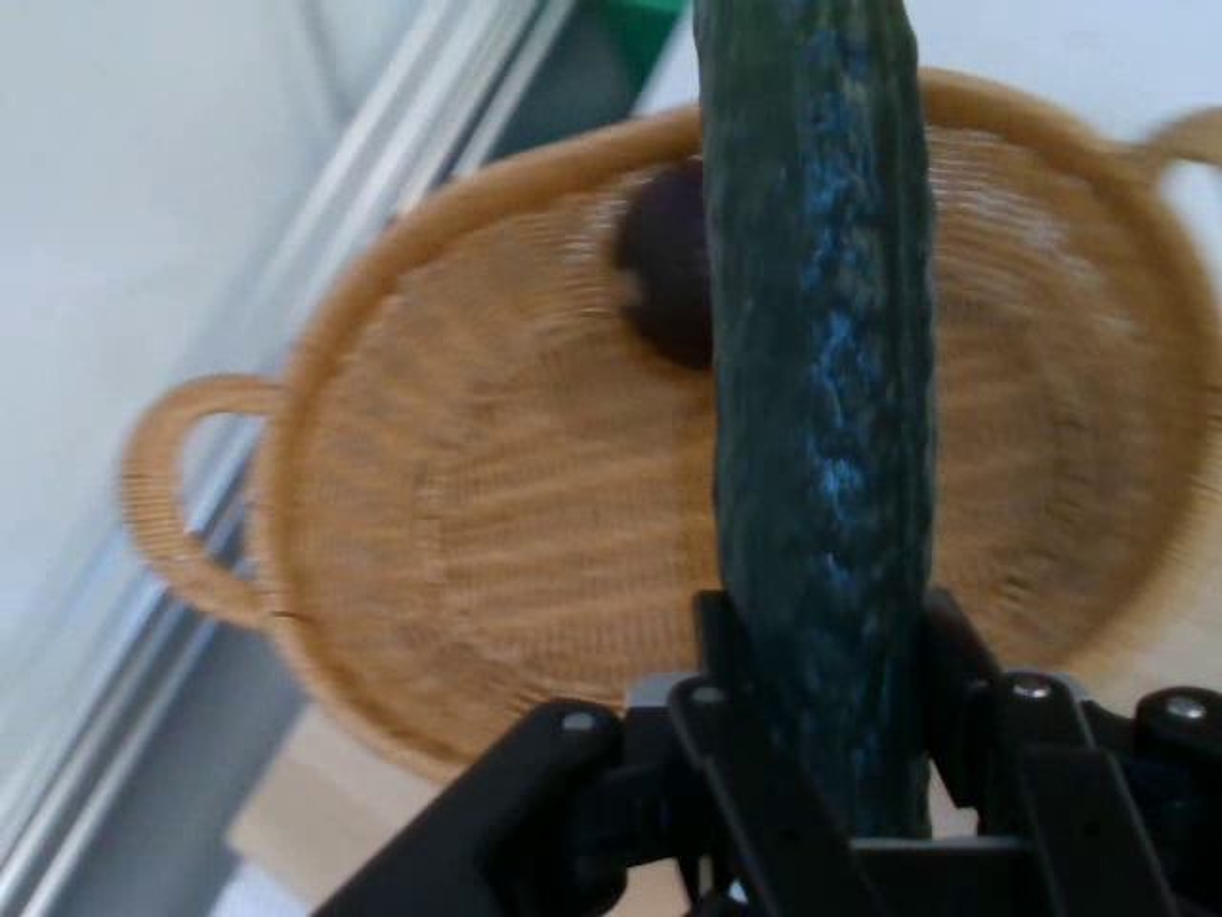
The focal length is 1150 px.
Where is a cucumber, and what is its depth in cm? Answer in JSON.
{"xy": [816, 161], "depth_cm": 15.7}
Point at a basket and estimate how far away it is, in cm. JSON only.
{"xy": [482, 505], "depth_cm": 50.2}
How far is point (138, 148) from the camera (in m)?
0.603
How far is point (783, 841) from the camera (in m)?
0.101
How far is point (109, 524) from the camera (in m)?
0.628
